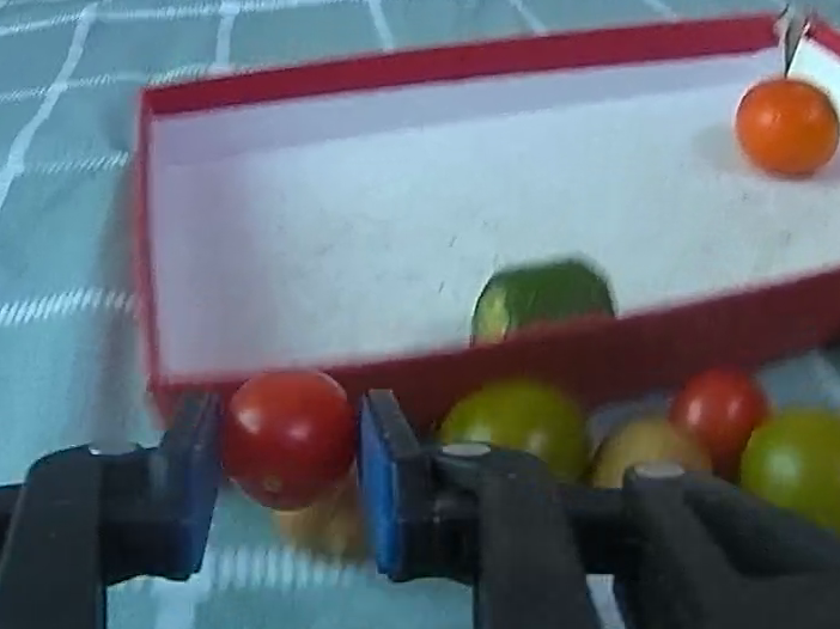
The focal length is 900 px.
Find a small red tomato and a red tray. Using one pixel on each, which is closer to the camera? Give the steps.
Small red tomato: at (288, 441), depth ≈ 14.2 cm
Red tray: at (328, 215), depth ≈ 32.9 cm
Comparison: 14.2 < 32.9
Closer: small red tomato
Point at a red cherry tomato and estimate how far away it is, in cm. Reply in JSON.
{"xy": [786, 118], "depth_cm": 31.6}
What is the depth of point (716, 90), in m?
0.402
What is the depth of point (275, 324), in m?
0.273
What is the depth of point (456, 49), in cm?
38.4
